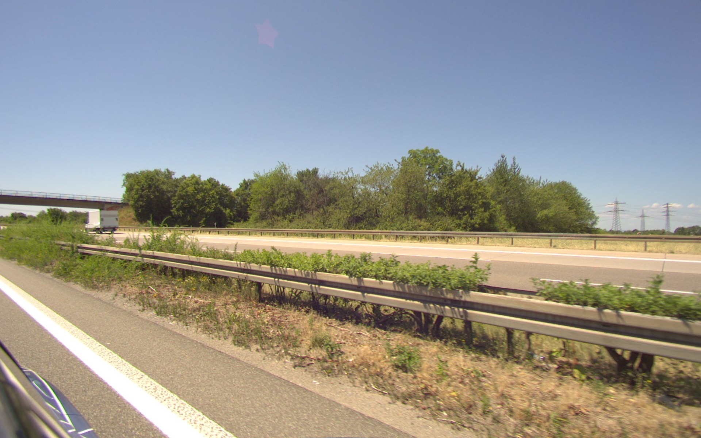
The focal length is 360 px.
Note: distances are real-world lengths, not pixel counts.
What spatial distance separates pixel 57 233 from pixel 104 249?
6.35m

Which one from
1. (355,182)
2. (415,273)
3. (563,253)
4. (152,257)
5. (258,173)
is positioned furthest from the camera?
(258,173)

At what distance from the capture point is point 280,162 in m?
51.7

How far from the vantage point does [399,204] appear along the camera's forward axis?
127 feet

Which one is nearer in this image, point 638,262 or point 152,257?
point 152,257

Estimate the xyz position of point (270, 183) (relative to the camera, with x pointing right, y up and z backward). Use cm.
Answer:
(-1091, 483, -5318)

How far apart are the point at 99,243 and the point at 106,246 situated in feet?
10.7

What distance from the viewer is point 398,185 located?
1690 inches

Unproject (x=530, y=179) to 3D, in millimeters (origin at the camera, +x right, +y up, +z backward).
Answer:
(35337, 7043, -69355)

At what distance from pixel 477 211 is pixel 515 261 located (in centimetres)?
3401

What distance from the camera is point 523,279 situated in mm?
9513

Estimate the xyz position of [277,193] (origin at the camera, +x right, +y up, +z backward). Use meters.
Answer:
(-10.00, 3.46, -53.86)

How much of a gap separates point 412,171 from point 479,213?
38.0 feet

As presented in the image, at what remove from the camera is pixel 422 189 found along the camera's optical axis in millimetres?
41536

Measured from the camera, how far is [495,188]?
210 ft

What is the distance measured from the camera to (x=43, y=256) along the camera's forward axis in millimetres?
13993

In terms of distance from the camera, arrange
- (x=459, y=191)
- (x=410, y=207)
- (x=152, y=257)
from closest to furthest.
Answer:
1. (x=152, y=257)
2. (x=410, y=207)
3. (x=459, y=191)

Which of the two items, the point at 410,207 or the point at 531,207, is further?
the point at 531,207

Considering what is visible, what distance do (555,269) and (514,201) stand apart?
55.3 meters

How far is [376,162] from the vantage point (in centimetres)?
4077

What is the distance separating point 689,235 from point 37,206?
339 feet

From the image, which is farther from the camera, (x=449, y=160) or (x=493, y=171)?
(x=493, y=171)

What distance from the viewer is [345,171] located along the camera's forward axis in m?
43.0
